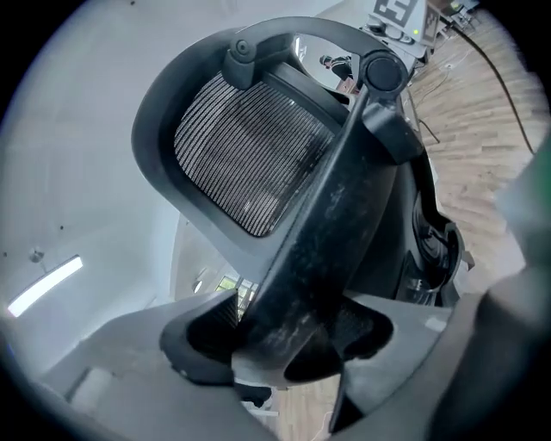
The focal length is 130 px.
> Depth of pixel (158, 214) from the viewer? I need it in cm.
157.1cm
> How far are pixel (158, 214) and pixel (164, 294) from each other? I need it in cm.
177.6cm
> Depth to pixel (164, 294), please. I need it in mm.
2008mm
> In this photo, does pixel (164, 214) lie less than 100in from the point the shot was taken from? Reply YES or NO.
YES
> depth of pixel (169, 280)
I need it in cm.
189.2cm
